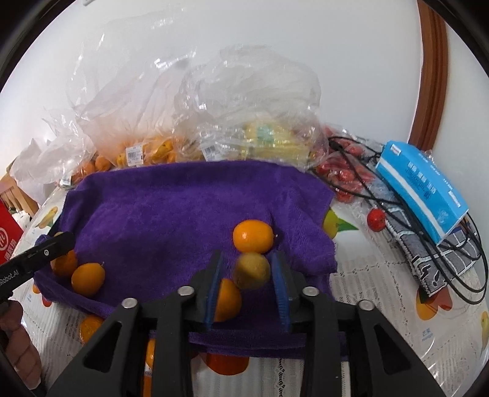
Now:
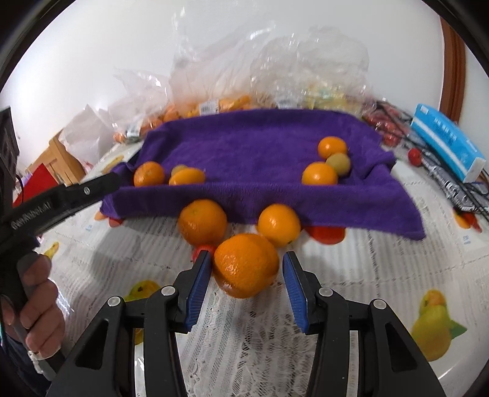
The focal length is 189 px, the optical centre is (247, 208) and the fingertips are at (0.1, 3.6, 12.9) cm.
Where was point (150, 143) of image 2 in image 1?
[70, 207]
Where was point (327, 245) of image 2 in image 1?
[223, 375]
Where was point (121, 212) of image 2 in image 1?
[46, 296]
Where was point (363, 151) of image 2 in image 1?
[293, 243]
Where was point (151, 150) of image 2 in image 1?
[70, 217]
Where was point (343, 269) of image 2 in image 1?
out of view
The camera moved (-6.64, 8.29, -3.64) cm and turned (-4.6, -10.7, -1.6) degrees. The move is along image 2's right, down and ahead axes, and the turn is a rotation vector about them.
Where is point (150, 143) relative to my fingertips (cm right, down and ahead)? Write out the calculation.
Same point in image 1: (70, 207)
Lens distortion: too large to triangulate
Estimated depth ≈ 27.1 cm
Right of the camera ≈ -16.1 cm
Down from the camera ≈ -10.8 cm
From the fingertips = (right, down, depth) - fingertips = (-16.1, -10.8, 27.1) - (0.1, 3.6, 12.9) = (-16.2, -14.4, 14.2) cm
Is that point where the fingertips would close? no
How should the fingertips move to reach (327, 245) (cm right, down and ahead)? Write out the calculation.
Same point in image 1: (223, 375)
Lens distortion: too large to triangulate
Estimated depth ≈ 14.3 cm
Right of the camera ≈ 6.5 cm
Down from the camera ≈ 3.1 cm
From the fingertips = (right, down, depth) - fingertips = (6.5, 3.1, 14.3) - (0.1, 3.6, 12.9) = (6.4, -0.5, 1.4) cm
Is that point where the fingertips would close? no
